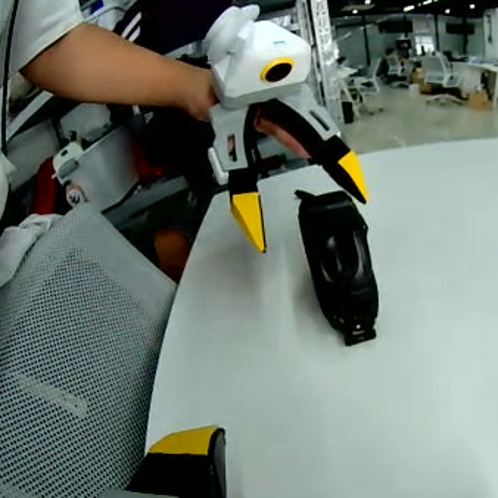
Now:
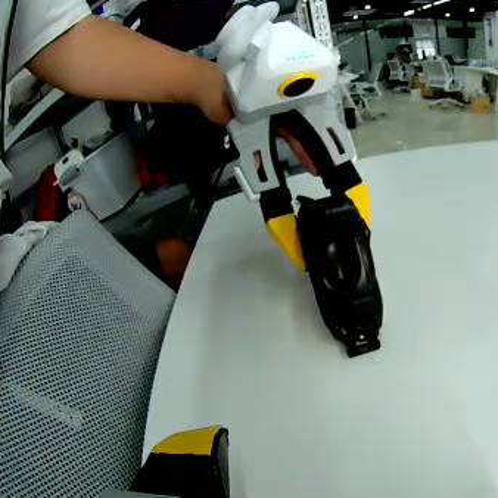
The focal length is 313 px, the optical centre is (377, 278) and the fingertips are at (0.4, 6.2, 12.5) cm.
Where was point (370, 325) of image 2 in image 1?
[366, 315]
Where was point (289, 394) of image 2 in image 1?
[288, 383]
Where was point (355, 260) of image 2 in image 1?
[353, 253]
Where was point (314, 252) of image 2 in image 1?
[315, 245]
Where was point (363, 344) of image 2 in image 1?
[359, 333]
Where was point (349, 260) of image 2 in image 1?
[348, 253]
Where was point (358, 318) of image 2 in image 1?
[355, 309]
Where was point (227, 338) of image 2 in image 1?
[227, 331]
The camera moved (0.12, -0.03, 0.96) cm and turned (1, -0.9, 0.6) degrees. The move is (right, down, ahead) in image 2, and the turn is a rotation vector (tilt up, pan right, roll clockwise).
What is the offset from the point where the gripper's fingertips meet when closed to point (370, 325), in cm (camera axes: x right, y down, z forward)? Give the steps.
Match in image 1: (366, 315)
Lens distortion: small
Without the rotation = (366, 315) rotated by (-1, 0.9, -0.6) degrees = (371, 321)
Disparity in y = 321 - 325 = -4 px, too small to triangulate
Depth by eye ≈ 21.0 cm
Right of the camera = (x - centre x) · depth / focal length = (370 - 377) · 21.0 / 313 = -0.5 cm
Down from the camera = (y - centre y) · depth / focal length = (325 - 278) · 21.0 / 313 = 3.2 cm
Offset = (right, down, depth) - fingertips = (-0.5, 3.2, 21.0) - (0.4, 6.2, 12.5) = (-0.9, -3.0, 8.5) cm
Between the fingers? no
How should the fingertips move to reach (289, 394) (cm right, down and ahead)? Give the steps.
Match in image 1: (288, 383)
Lens distortion: too large to triangulate
Depth by eye ≈ 19.7 cm
Right of the camera ≈ -6.0 cm
Down from the camera ≈ 7.8 cm
Offset = (right, down, depth) - fingertips = (-6.0, 7.8, 19.7) - (0.4, 6.2, 12.5) = (-6.4, 1.6, 7.2) cm
Between the fingers? no
